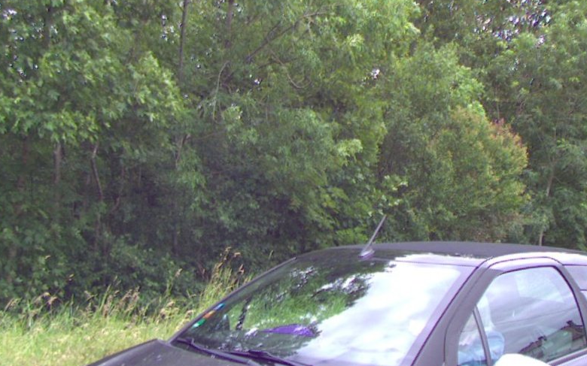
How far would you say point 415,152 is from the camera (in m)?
17.8

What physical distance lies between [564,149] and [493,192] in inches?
253

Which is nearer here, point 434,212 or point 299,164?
point 299,164

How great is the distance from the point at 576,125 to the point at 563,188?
2.19 m

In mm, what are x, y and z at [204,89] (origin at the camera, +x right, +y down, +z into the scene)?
(-1779, -1768, 14747)

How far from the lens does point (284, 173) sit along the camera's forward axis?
1456 cm

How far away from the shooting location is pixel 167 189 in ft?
43.4

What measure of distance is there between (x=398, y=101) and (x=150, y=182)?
615 cm

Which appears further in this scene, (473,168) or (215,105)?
(473,168)

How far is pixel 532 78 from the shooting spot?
24078mm

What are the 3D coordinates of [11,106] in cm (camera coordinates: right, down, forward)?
(-395, -104, 1019)

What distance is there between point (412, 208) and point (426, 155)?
4.33ft

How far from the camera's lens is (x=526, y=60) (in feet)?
74.3

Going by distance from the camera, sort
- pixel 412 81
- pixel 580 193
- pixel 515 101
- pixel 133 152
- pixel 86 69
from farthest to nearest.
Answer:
pixel 515 101, pixel 580 193, pixel 412 81, pixel 133 152, pixel 86 69

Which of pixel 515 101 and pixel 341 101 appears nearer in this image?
pixel 341 101

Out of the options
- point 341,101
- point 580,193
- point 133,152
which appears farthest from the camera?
point 580,193

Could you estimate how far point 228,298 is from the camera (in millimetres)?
3729

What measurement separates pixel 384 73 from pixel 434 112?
5.73 ft

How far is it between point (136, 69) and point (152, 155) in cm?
182

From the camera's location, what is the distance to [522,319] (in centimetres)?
414

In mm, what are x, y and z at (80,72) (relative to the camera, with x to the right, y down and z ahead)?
(-3011, -1495, 10369)

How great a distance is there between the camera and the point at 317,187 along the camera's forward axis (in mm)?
14086

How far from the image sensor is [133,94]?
10.8 metres
